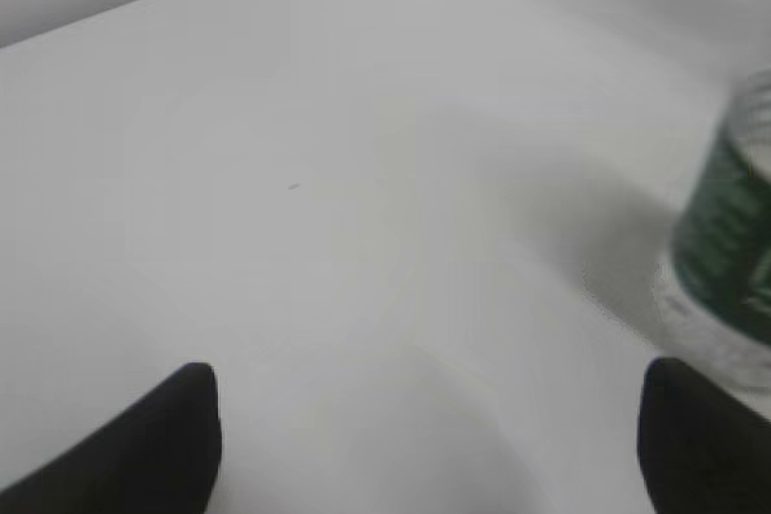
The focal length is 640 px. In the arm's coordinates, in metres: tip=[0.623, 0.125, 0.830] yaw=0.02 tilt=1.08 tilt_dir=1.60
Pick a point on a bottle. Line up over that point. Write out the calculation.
Bottle: at (763, 235)
Spot straight below the gripper: (428, 504)
Gap right in the image ≈ 0.078 m
Gap up in the image ≈ 0.045 m
Image right, in the arm's axes = (cos(yaw), sin(yaw)) = (cos(0.02), sin(0.02)) = (1.000, 0.020)
Image up, in the arm's axes = (-sin(yaw), cos(yaw)) = (-0.020, 1.000)
Move = gap right * image right + gap up * image up = 0.078 * (1.000, 0.020) + 0.045 * (-0.020, 1.000) = (0.077, 0.047) m
New position = tip + move = (0.623, 0.125) + (0.077, 0.047) = (0.700, 0.172) m
Distance to move = sqrt(0.077^2 + 0.047^2) = 0.090 m
Lined up already (within 0.02 m)? 0.090 >= 0.02, so no
